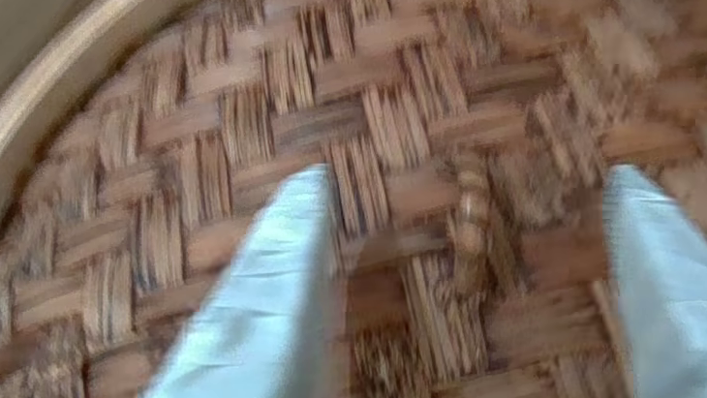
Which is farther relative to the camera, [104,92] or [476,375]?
[104,92]

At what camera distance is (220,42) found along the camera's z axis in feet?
0.636

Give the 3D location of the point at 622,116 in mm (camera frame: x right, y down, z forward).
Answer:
(67, -20, 148)

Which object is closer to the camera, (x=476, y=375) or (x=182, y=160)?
(x=476, y=375)

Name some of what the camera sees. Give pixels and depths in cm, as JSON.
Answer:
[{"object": "lid", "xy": [427, 60], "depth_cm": 16.9}]

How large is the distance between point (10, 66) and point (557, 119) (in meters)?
0.177

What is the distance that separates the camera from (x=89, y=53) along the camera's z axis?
0.203 meters

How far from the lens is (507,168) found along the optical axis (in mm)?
147

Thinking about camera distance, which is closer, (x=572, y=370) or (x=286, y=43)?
(x=572, y=370)

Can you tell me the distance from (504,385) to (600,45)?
94mm

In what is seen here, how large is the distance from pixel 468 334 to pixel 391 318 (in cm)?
1.7

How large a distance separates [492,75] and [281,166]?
6.0 centimetres

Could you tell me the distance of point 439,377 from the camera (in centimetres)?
12.7

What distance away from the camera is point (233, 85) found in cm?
18.3

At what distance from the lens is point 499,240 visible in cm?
13.8

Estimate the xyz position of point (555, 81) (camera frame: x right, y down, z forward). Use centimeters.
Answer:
(5.2, -3.0, 15.7)

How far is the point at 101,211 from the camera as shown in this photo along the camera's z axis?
176 millimetres

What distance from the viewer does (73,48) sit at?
0.202 m
